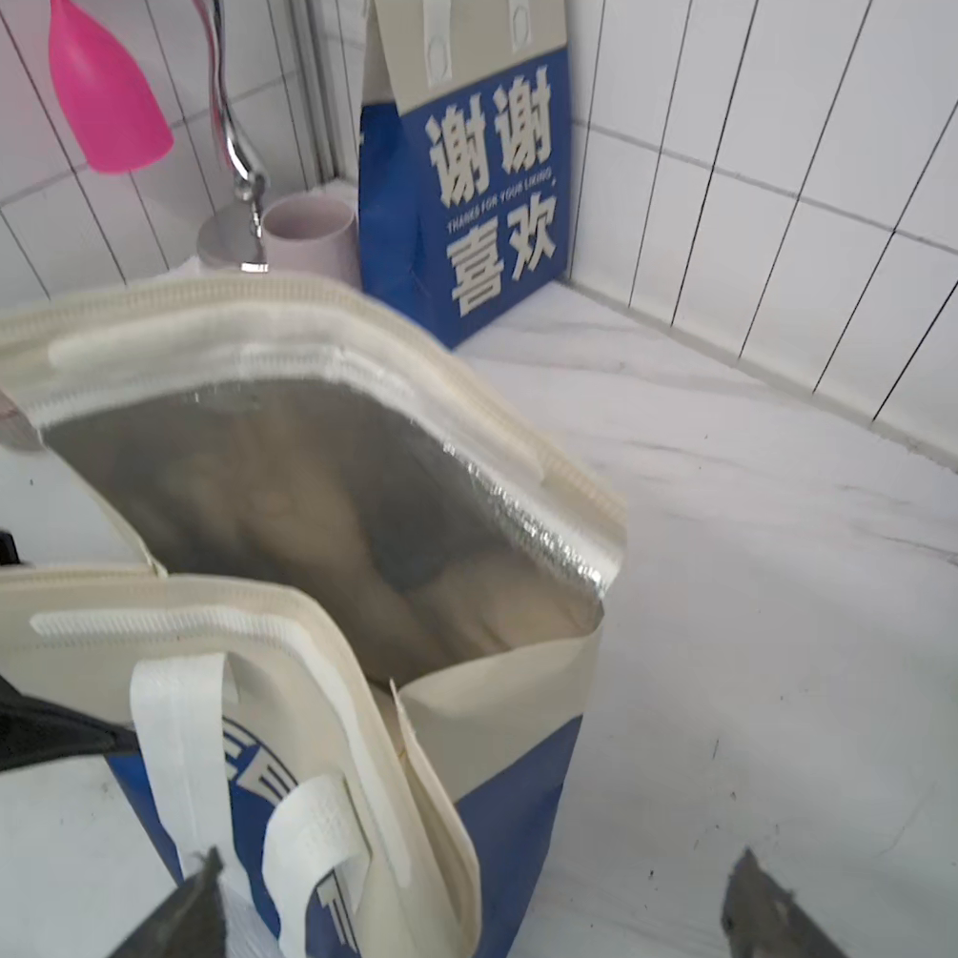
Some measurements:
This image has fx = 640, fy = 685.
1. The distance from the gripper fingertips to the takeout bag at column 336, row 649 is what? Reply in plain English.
Estimated at 0.074 m.
